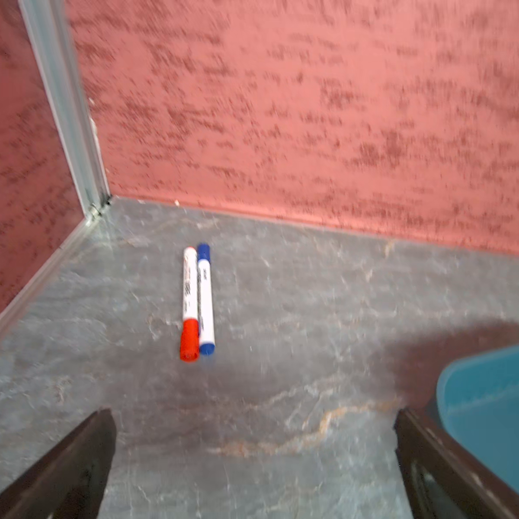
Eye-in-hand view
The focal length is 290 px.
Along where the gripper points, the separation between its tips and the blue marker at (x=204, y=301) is 20 centimeters.
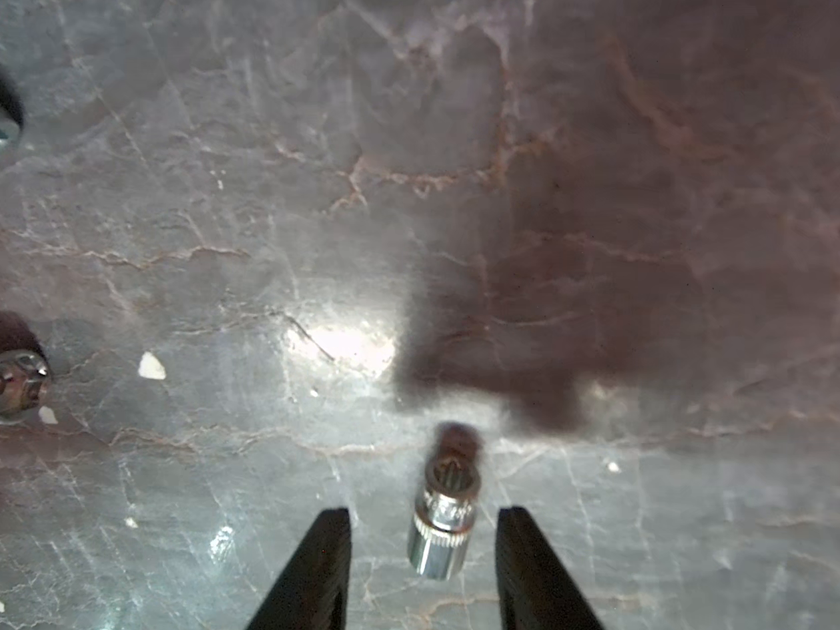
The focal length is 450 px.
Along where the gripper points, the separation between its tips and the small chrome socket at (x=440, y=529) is 1 centimeter.
